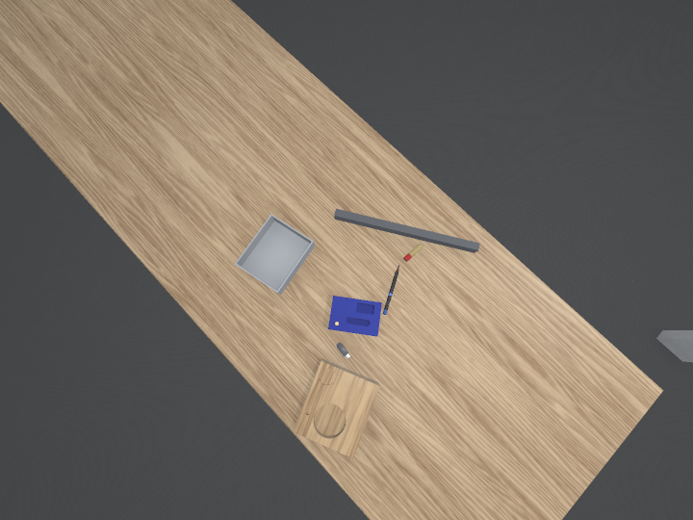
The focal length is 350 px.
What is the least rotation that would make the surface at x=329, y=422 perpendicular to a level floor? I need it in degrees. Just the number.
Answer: 90
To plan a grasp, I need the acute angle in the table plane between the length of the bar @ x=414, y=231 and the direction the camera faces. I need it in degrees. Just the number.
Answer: 76
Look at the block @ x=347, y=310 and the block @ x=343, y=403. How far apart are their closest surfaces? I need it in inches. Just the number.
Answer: 2
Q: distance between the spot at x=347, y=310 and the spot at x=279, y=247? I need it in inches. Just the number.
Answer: 8
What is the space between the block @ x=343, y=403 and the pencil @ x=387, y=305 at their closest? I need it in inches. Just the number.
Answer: 5
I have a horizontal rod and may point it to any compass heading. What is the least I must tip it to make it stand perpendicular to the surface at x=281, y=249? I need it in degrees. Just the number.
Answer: 90
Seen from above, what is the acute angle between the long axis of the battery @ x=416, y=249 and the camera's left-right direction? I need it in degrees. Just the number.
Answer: 42
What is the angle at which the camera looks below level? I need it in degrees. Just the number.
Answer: 78
